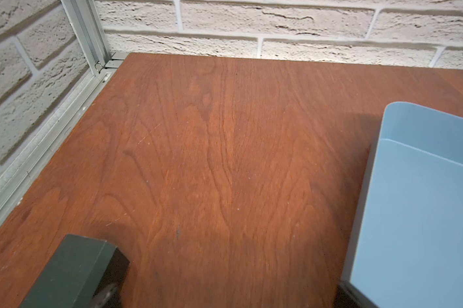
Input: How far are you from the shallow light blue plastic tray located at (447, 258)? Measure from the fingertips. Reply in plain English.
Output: About 18.2 centimeters from the shallow light blue plastic tray.
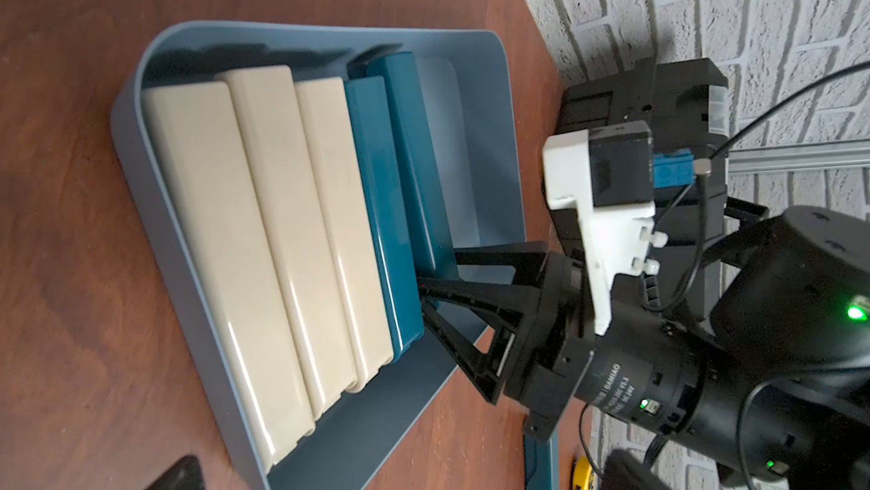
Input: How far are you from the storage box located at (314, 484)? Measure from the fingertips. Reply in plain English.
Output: About 11.6 centimeters from the storage box.
